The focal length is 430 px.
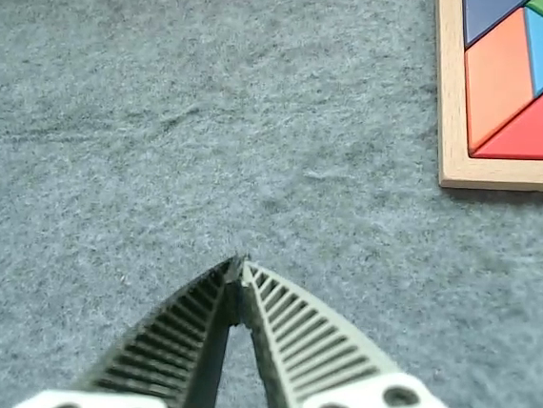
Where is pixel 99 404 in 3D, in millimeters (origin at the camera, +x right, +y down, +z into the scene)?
(-29, 34, 72)

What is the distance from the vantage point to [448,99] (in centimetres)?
18.4

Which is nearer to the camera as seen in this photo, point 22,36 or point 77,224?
point 77,224

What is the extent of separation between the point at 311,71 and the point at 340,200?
0.070m

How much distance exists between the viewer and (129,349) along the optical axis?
90 mm

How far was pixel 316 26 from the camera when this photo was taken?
0.221 metres

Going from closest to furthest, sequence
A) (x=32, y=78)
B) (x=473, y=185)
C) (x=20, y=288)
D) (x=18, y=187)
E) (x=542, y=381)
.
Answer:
(x=542, y=381) < (x=473, y=185) < (x=20, y=288) < (x=18, y=187) < (x=32, y=78)

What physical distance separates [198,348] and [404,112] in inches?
5.70

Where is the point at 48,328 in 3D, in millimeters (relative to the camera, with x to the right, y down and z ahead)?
(-97, 54, 187)

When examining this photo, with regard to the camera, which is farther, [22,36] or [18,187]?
[22,36]

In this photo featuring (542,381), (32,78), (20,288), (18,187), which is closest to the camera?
(542,381)

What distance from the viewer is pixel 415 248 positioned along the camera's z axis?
17.1 centimetres

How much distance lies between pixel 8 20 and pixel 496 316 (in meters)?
0.310

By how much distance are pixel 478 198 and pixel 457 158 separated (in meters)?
0.018

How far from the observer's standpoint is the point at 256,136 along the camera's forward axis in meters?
0.203

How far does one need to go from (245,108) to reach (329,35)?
0.185 feet

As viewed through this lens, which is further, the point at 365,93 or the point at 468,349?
the point at 365,93

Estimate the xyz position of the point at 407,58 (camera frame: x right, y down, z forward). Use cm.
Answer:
(6.4, -6.8, 20.5)

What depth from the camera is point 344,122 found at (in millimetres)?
197

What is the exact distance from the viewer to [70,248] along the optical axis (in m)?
0.199

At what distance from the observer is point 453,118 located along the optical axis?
180 millimetres

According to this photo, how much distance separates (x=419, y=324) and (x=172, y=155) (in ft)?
0.432

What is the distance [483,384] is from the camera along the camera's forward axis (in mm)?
150
